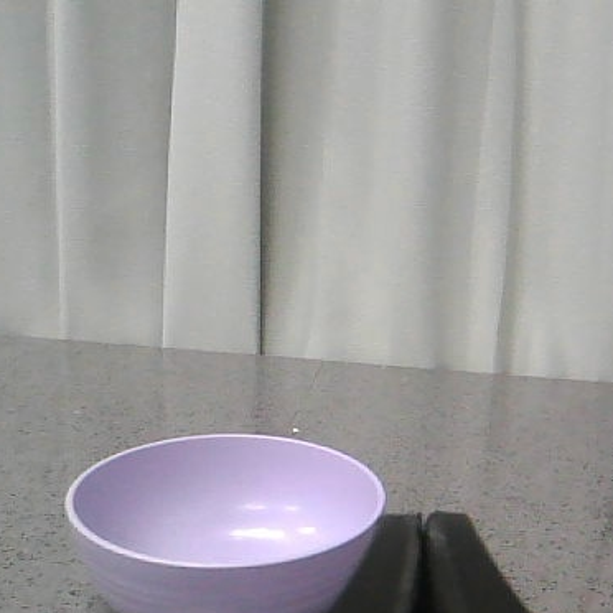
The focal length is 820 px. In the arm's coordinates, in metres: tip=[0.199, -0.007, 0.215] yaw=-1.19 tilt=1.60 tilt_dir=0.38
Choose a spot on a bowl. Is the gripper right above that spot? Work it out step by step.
Bowl: at (224, 528)
Going straight down, the gripper lands: below the image
Error right in the image ≈ -0.074 m
Error up in the image ≈ 0.258 m
Image right, in the arm's axes = (cos(yaw), sin(yaw)) = (cos(-1.19), sin(-1.19)) = (0.372, -0.928)
Image up, in the arm's axes = (-sin(yaw), cos(yaw)) = (0.928, 0.372)
Move = error right * image right + error up * image up = -0.074 * (0.372, -0.928) + 0.258 * (0.928, 0.372) = (0.212, 0.165) m
Target = tip + move = (0.199, -0.007) + (0.212, 0.165) = (0.411, 0.158) m
Length of the move = sqrt(0.212^2 + 0.165^2) = 0.269 m
Lined up (within 0.02 m)? 0.269 >= 0.02, so no
